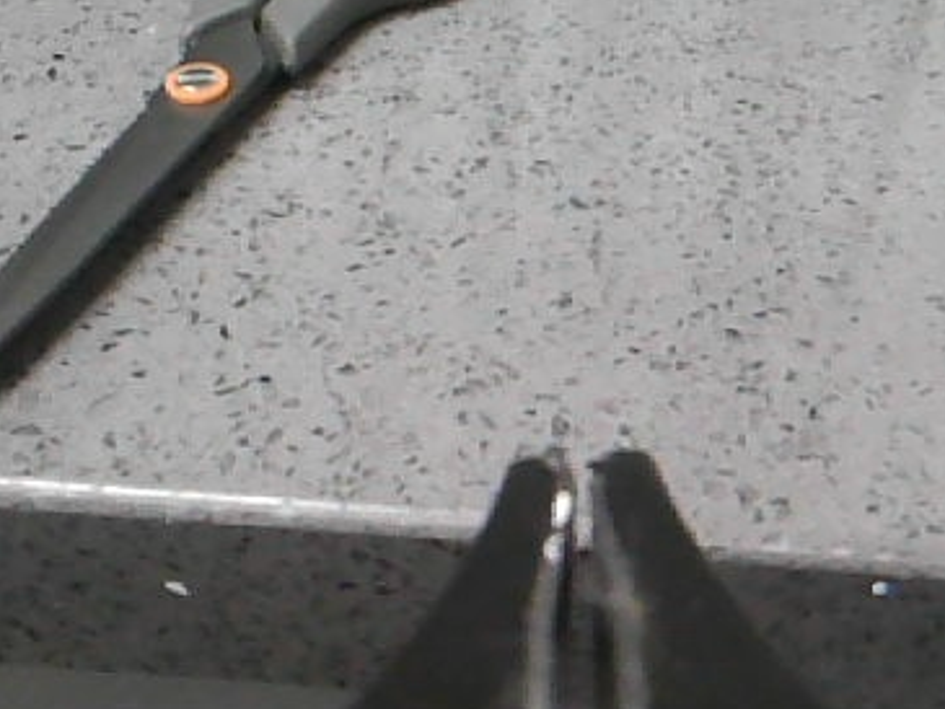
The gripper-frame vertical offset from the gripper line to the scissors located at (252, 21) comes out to 0.7 inches up.
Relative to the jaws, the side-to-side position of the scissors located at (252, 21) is 2.4 inches left.
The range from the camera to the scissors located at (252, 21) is 9.6 inches.
